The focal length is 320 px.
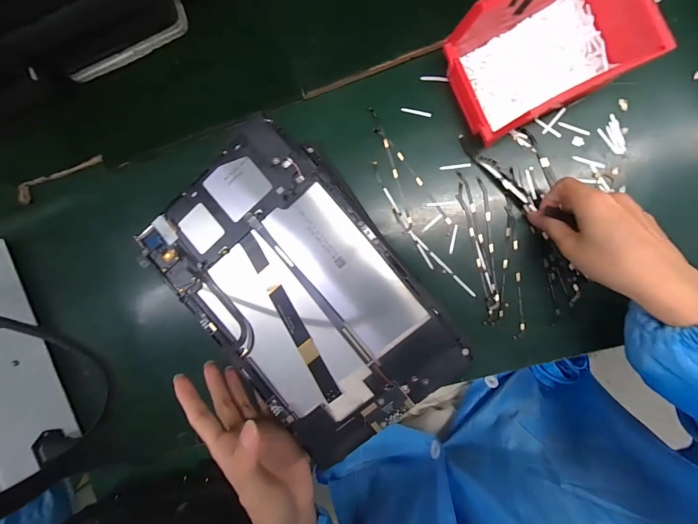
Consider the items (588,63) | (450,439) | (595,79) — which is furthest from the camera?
(450,439)

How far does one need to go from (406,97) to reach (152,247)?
0.951ft

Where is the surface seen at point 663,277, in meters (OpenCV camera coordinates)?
(0.232, 0.011, 0.234)

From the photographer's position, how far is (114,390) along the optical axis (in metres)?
0.51

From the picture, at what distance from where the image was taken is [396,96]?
1.129 feet

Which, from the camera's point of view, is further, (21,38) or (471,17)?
(21,38)

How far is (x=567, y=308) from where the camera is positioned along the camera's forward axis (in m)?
0.33

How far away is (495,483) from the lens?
29.0cm

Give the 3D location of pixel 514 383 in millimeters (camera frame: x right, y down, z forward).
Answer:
(241, 177, 464)

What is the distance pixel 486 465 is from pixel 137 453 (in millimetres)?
615

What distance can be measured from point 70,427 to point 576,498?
0.58 meters

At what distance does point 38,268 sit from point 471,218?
1.835 feet

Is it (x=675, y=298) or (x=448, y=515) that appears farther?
(x=448, y=515)

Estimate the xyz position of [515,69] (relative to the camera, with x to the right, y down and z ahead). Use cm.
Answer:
(16.0, -18.5, 30.5)

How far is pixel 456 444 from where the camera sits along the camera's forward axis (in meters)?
0.36

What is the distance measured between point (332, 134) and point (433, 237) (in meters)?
0.16

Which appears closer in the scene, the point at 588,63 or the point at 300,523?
the point at 300,523

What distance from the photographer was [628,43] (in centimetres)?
27.4

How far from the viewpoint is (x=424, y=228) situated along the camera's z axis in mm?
350

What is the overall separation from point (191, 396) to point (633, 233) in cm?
38.9

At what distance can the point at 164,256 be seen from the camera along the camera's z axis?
0.837 ft

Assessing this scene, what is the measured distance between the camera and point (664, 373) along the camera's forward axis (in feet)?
0.79

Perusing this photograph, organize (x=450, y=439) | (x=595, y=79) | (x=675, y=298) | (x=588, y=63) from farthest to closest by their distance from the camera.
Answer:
1. (x=450, y=439)
2. (x=588, y=63)
3. (x=595, y=79)
4. (x=675, y=298)
